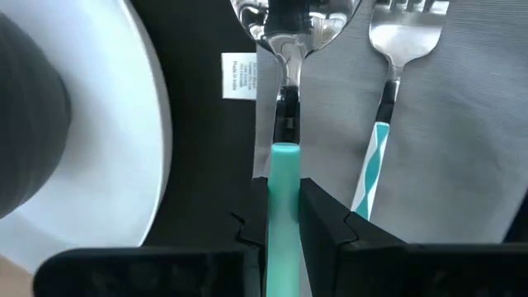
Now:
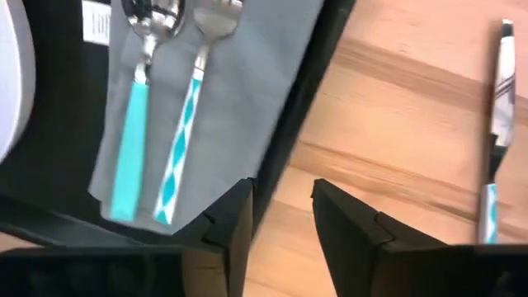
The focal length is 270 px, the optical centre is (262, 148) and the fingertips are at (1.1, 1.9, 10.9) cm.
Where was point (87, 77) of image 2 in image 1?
[228, 140]
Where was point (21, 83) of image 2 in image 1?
[162, 153]
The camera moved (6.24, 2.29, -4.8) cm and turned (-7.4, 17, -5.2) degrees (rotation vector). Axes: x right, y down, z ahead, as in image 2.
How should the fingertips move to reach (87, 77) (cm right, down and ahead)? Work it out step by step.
Same point in image 1: (228, 140)
Lens distortion: small
Corrected for the turn = (228, 140) rotated by (7.4, -17, 5.2) degrees = (142, 95)
Parallax in x = 142 - 87 = 55 px
Pixels from centre = 142 - 262 = -120 px
Depth = (focal length * move right - pixels from centre * move ahead) / parallax = (270 * 6.24 - (-120) * (-4.8)) / 55 = (1684.8 - 576) / 55 = 1108.8 / 55 = 20.2 cm
Right of the camera = (x - centre x) * depth / focal length = (87 - 262) * 20.2 / 270 = -13.1 cm
Down from the camera = (y - centre y) * depth / focal length = (77 - 148) * 20.2 / 270 = -5.3 cm
From the fingertips = (right, down, depth) - fingertips = (-13.1, -5.3, 20.2) - (1.1, 1.9, 10.9) = (-14.2, -7.2, 9.3) cm
Between the fingers? no
